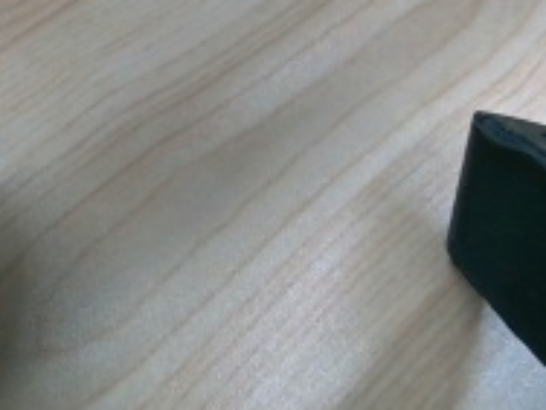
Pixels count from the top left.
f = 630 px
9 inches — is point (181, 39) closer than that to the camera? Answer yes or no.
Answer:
Yes.
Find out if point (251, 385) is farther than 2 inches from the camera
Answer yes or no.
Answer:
Yes.
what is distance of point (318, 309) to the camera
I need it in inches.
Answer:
It's 4.0 inches away.
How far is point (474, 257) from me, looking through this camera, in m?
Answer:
Somewhere near 0.095 meters.
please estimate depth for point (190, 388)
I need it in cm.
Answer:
Close to 9.4 centimeters.
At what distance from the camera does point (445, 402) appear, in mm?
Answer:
About 100 millimeters.
